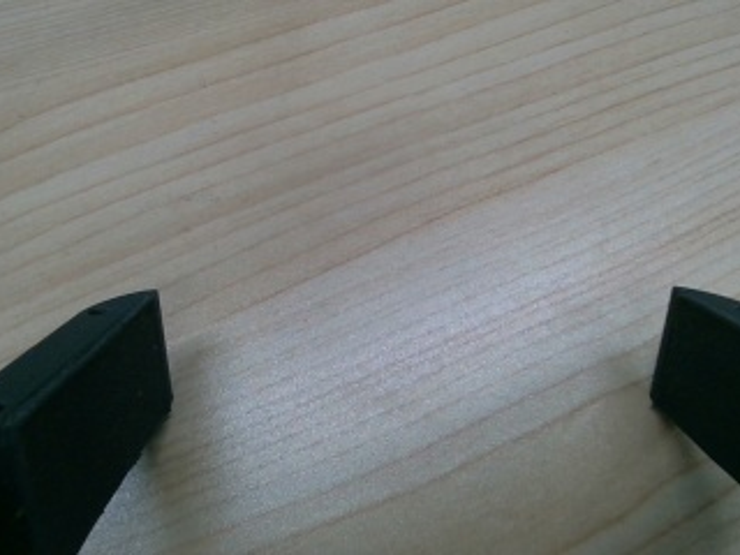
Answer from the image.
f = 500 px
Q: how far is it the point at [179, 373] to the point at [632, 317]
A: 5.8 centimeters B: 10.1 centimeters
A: B
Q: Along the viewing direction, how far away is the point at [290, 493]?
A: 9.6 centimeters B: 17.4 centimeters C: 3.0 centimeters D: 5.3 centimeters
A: A
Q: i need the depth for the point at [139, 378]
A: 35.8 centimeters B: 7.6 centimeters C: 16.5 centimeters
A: B
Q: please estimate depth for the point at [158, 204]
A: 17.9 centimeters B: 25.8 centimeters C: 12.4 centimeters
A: C
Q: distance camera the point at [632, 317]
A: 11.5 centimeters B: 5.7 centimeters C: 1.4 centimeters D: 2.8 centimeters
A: A
